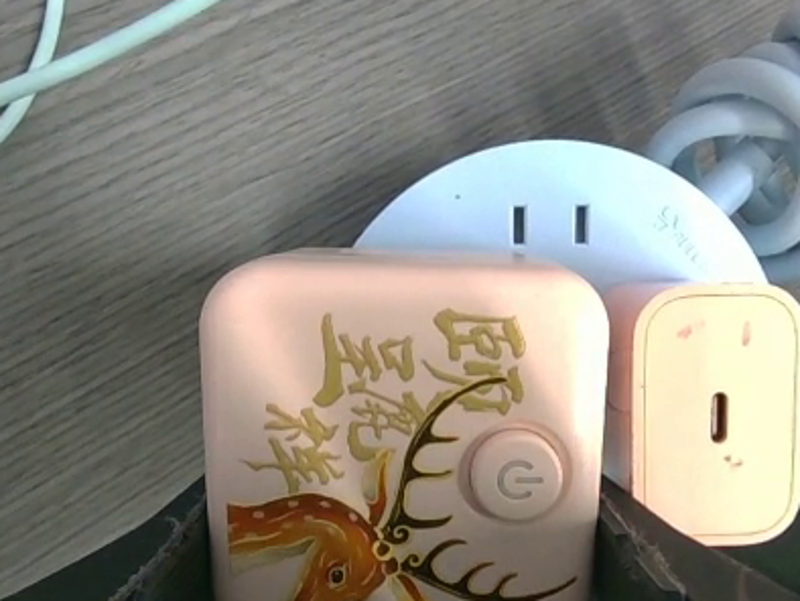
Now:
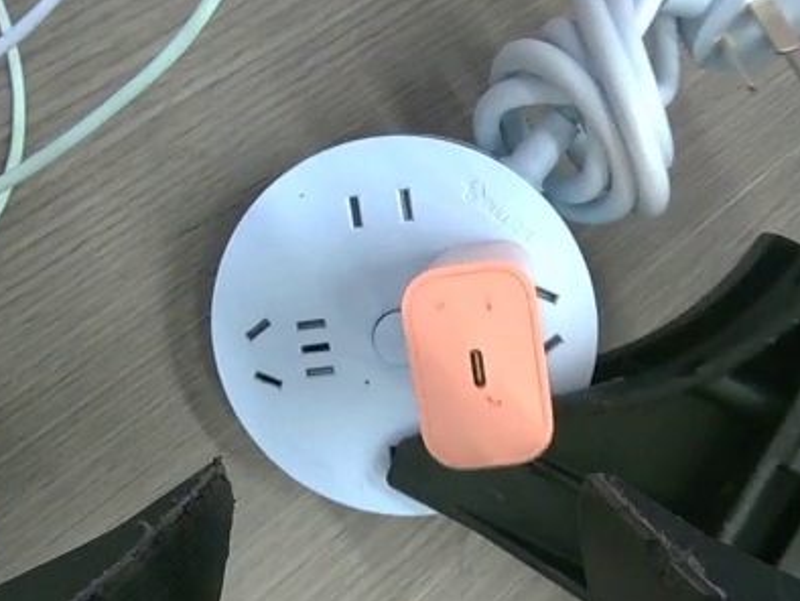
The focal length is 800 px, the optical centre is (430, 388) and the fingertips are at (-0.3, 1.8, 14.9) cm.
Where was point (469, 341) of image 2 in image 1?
[714, 381]
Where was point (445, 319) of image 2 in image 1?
[688, 351]
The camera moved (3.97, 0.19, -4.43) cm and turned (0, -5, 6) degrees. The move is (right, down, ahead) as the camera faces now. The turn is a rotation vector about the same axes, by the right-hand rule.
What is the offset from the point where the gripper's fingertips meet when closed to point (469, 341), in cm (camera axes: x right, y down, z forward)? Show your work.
In image 1: (714, 381)
Lens distortion: small
Corrected for the turn = (714, 381) rotated by (0, 5, -6) degrees = (793, 346)
Shift in x = 793 - 469 = 324 px
Pixels from centre = 793 - 430 = 363 px
Depth = (focal length × move right - pixels from centre × move ahead) / shift = (800 × 3.97 - 363 × (-4.43)) / 324 = (3176 - (-1608.09)) / 324 = 4784.09 / 324 = 14.8 cm
Right of the camera = (x - centre x) × depth / focal length = (469 - 430) × 14.8 / 800 = 0.7 cm
Down from the camera = (y - centre y) × depth / focal length = (341 - 388) × 14.8 / 800 = -0.9 cm
Offset = (right, down, depth) - fingertips = (0.7, -0.9, 14.8) - (-0.3, 1.8, 14.9) = (1.0, -2.7, -0.1) cm
If I closed now, would that point be between the fingertips? no
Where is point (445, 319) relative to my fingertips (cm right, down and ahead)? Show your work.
In image 1: (688, 351)
Lens distortion: small
Corrected for the turn = (688, 351) rotated by (0, 5, -6) degrees = (762, 318)
Shift in x = 762 - 445 = 317 px
Pixels from centre = 762 - 430 = 332 px
Depth = (focal length × move right - pixels from centre × move ahead) / shift = (800 × 3.97 - 332 × (-4.43)) / 317 = (3176 - (-1470.76)) / 317 = 4646.76 / 317 = 14.7 cm
Right of the camera = (x - centre x) × depth / focal length = (445 - 430) × 14.7 / 800 = 0.3 cm
Down from the camera = (y - centre y) × depth / focal length = (319 - 388) × 14.7 / 800 = -1.3 cm
Offset = (right, down, depth) - fingertips = (0.3, -1.3, 14.7) - (-0.3, 1.8, 14.9) = (0.6, -3.1, -0.2) cm
If I closed now, would that point be between the fingertips? no
